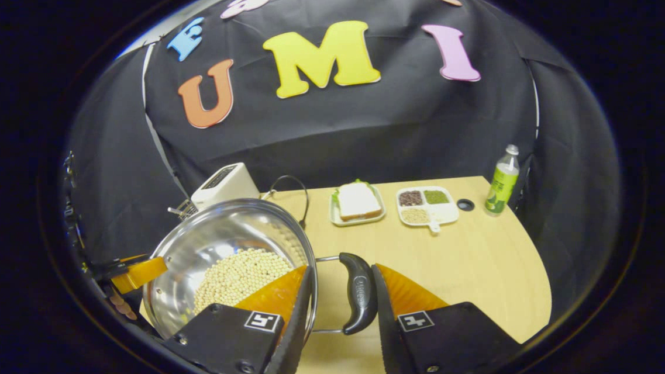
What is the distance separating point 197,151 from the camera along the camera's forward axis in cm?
70.1

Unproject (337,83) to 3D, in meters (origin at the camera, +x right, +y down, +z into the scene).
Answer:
(0.014, -0.398, 0.548)

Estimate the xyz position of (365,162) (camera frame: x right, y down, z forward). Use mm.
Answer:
(125, -107, 701)

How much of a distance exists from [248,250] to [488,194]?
0.555 m

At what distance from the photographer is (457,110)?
1.721 ft

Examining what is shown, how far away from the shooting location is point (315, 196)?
636mm

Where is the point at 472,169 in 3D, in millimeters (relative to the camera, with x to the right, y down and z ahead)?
(604, -92, 648)

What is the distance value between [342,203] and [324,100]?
0.400 meters

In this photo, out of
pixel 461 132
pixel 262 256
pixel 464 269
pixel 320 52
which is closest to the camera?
pixel 262 256

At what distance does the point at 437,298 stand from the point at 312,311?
0.263 feet

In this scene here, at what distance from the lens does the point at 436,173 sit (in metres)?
0.691

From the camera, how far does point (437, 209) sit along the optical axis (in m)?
0.438

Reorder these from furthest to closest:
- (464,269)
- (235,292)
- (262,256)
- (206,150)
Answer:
(206,150)
(464,269)
(262,256)
(235,292)

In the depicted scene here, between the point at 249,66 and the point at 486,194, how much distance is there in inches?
37.42

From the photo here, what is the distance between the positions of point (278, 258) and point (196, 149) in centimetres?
80.1

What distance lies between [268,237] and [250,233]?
0.033m

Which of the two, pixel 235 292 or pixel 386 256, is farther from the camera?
pixel 386 256

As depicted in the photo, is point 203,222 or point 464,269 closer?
point 203,222

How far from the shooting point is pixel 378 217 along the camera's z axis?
0.467 meters

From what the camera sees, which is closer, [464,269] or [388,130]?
[464,269]

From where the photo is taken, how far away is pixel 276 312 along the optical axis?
2.76 inches

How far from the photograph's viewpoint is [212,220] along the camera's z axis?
24.7 centimetres

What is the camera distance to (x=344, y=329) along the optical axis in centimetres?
8.0
